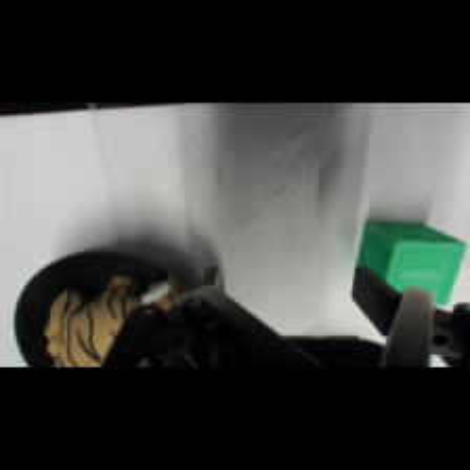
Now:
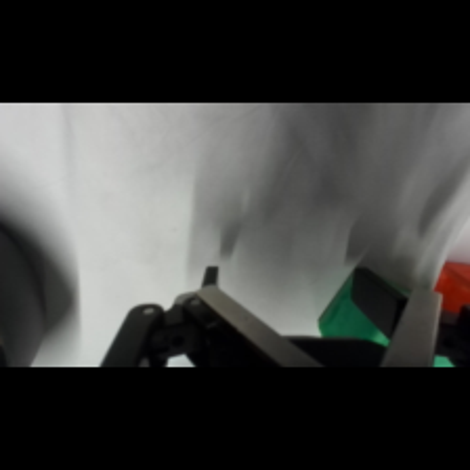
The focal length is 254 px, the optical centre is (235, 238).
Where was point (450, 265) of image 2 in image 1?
out of view
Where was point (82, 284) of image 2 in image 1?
[232, 288]
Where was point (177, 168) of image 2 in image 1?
[300, 190]
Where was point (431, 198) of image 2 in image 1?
out of view
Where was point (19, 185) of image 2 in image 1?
[185, 224]
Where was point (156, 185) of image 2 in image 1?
[285, 205]
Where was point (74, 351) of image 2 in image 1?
hidden
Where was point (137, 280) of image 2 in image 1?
[273, 276]
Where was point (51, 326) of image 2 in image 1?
hidden
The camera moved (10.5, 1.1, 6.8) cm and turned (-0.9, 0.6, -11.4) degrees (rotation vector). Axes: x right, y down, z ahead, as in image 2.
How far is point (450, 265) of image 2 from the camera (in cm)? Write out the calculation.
Same point in image 1: out of view, so can't triangulate
Depth ≈ 17.3 cm
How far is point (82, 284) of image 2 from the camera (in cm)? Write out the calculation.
Same point in image 1: (232, 288)
Lens distortion: small
Corrected for the turn = (232, 288) rotated by (0.9, -0.6, 11.4) degrees = (220, 282)
Parallax in x = 220 − 82 = 138 px
Pixels from centre = 220 − 235 = -15 px
Depth = (focal length × move right − pixels from centre × move ahead) / parallax = (254 × 10.5 − (-15) × 6.8) / 138 = (2667 − (-102)) / 138 = 2769 / 138 = 20.1 cm
